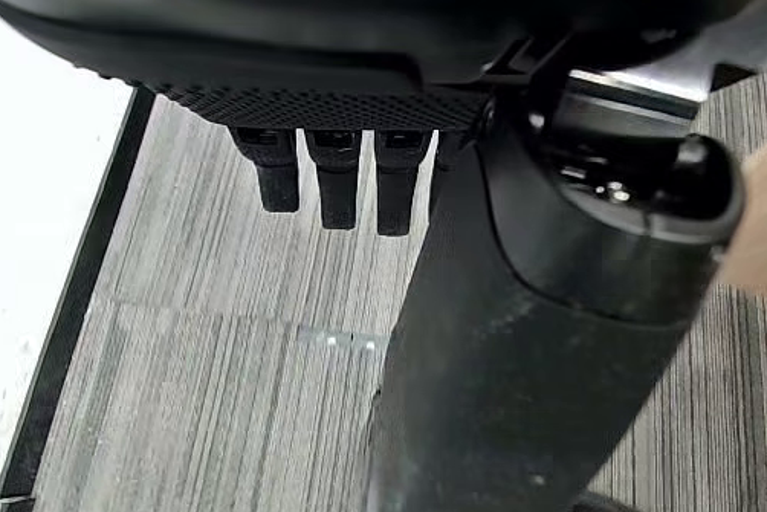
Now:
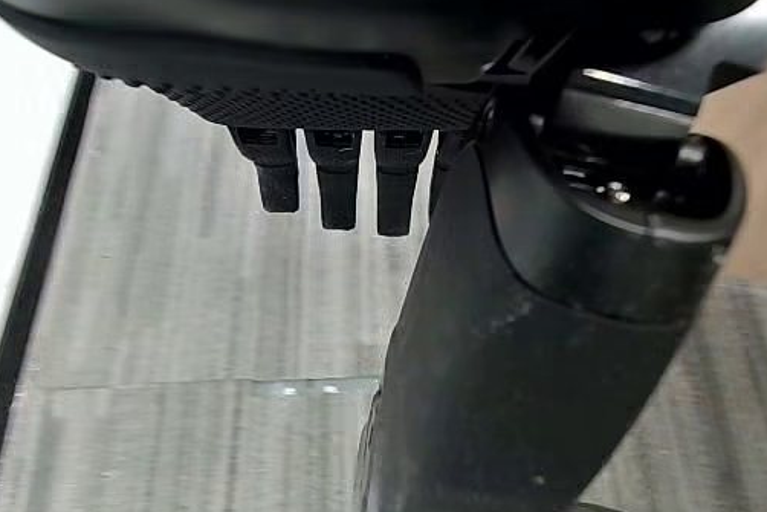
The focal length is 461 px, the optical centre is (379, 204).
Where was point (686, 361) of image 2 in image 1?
[733, 380]
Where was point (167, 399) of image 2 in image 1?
[221, 328]
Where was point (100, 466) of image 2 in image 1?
[158, 377]
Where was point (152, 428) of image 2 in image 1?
[206, 352]
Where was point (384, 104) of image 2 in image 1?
on the gripper
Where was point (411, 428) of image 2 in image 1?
on the gripper
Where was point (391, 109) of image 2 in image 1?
on the gripper
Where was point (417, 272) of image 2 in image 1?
on the gripper
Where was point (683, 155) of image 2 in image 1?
on the gripper
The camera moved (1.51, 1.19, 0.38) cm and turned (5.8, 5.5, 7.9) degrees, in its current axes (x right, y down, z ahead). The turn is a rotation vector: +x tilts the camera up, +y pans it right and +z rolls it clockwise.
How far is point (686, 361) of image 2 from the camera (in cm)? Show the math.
Match in image 1: (733, 380)
Lens distortion: small
Corrected for the turn = (733, 380) rotated by (-5.8, -5.5, -7.9) degrees = (702, 374)
Parallax in x = 702 − 686 = 16 px
Pixels from centre = 702 − 379 = 323 px
Depth = (focal length × move right − pixels from centre × move ahead) / parallax = (461 × 1.51 − 323 × 0.38) / 16 = (696.11 − 122.74) / 16 = 573.37 / 16 = 35.8 cm
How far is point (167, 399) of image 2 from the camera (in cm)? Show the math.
Match in image 1: (221, 328)
Lens distortion: small
Corrected for the turn = (221, 328) rotated by (-5.8, -5.5, -7.9) degrees = (187, 411)
Parallax in x = 187 − 167 = 20 px
Pixels from centre = 187 − 379 = -192 px
Depth = (focal length × move right − pixels from centre × move ahead) / parallax = (461 × 1.51 − (-192) × 0.38) / 20 = (696.11 − (-72.96)) / 20 = 769.07 / 20 = 38.5 cm
